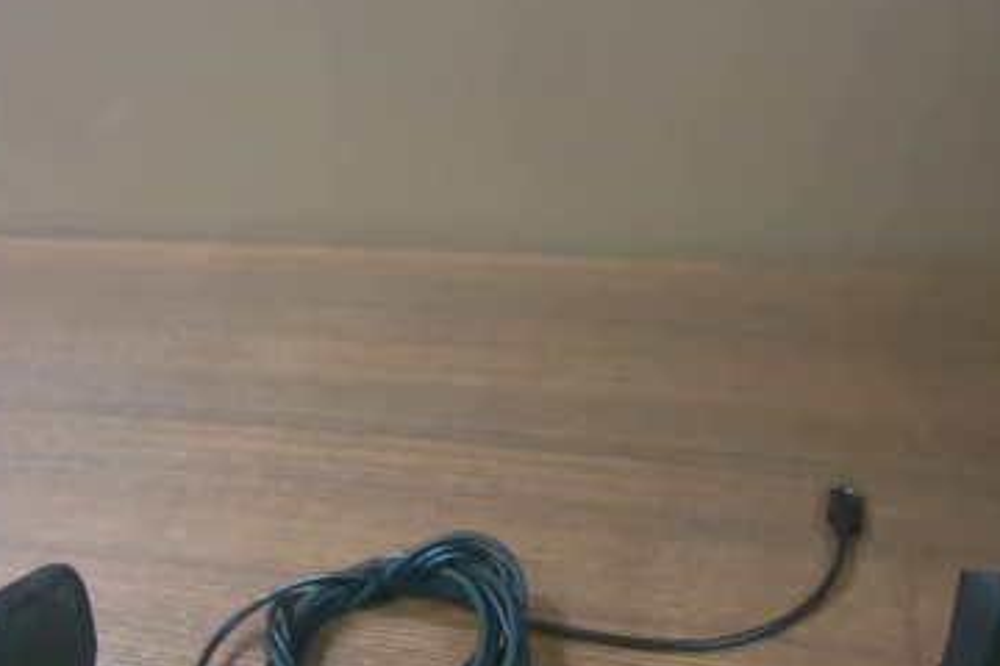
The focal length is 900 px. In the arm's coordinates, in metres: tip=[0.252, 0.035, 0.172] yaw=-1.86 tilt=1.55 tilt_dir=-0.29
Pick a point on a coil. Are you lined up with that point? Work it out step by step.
Coil: at (381, 661)
Spot straight below the gripper: below the image
Gap right in the image ≈ -0.063 m
Gap up in the image ≈ 0.160 m
Image right, in the arm's axes = (cos(yaw), sin(yaw)) = (cos(-1.86), sin(-1.86)) = (-0.285, -0.958)
Image up, in the arm's axes = (-sin(yaw), cos(yaw)) = (0.958, -0.285)
Move = gap right × image right + gap up × image up = -0.063 × (-0.285, -0.958) + 0.160 × (0.958, -0.285) = (0.171, 0.015) m
New position = tip + move = (0.252, 0.035) + (0.171, 0.015) = (0.423, 0.050) m
Length of the move = √(0.171² + 0.015²) = 0.172 m
Lined up (within 0.02 m)? 0.172 ≥ 0.02, so no
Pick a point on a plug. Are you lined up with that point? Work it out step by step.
Plug: at (848, 511)
Spot straight below the gripper: below the image
Gap right in the image ≈ 0.123 m
Gap up in the image ≈ 0.230 m
Image right, in the arm's axes = (cos(yaw), sin(yaw)) = (cos(-1.86), sin(-1.86)) = (-0.285, -0.958)
Image up, in the arm's axes = (-sin(yaw), cos(yaw)) = (0.958, -0.285)
Move = gap right × image right + gap up × image up = 0.123 × (-0.285, -0.958) + 0.230 × (0.958, -0.285) = (0.185, -0.183) m
New position = tip + move = (0.252, 0.035) + (0.185, -0.183) = (0.437, -0.148) m
Length of the move = √(0.185² + (-0.183)²) = 0.260 m
Lined up (within 0.02 m)? 0.260 ≥ 0.02, so no
